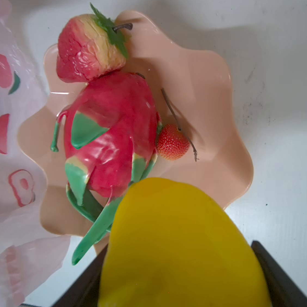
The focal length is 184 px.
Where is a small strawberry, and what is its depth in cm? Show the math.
Pixel: (171, 143)
Endpoints: (158, 155), (182, 132)
Apparent size = sqrt((182 - 158)^2 + (155 - 132)^2) = 33 px
Real size ≈ 3.7 cm
Distance from the camera = focal length * real size / apparent size = 184 * 3.7 / 33 = 20.6 cm
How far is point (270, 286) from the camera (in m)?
0.07
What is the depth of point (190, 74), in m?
0.20
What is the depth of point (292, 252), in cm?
23.1
